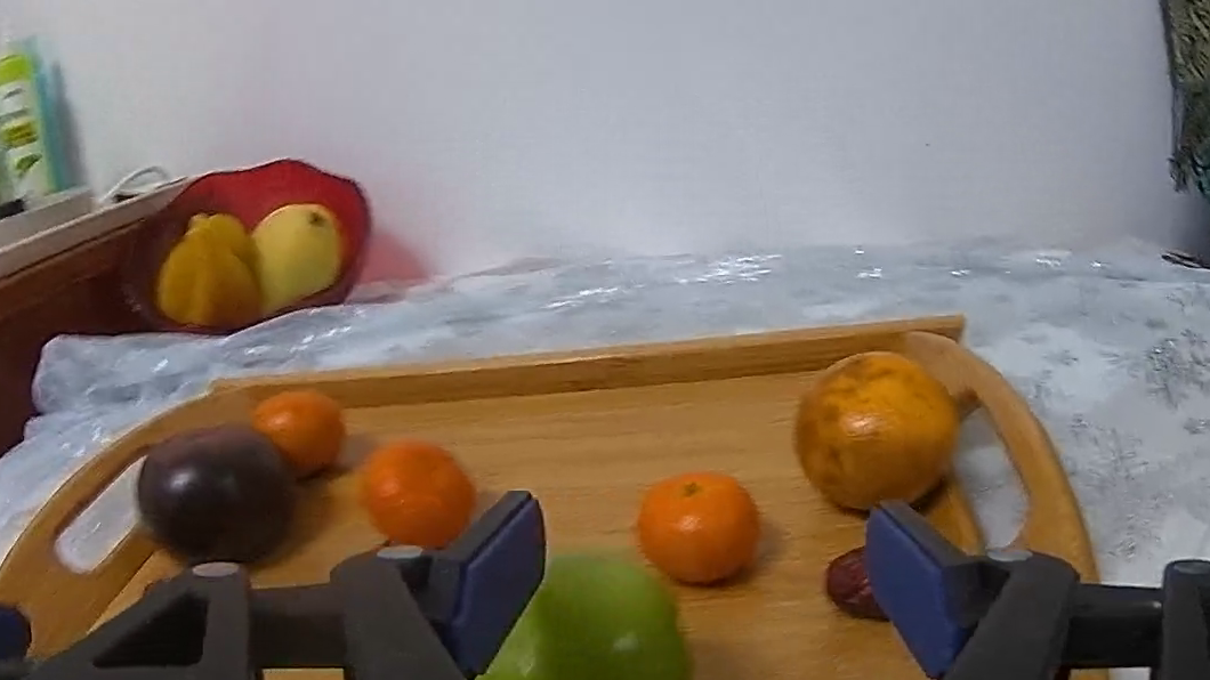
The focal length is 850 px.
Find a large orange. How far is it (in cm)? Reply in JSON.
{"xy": [873, 425], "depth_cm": 24.7}
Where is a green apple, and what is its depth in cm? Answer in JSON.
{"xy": [594, 662], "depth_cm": 15.2}
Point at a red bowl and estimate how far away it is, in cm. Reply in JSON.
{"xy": [283, 183], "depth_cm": 67.1}
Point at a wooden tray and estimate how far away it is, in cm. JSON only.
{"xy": [588, 430], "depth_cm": 34.0}
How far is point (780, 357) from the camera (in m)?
0.370
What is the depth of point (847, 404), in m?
0.253
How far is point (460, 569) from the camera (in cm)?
9.5
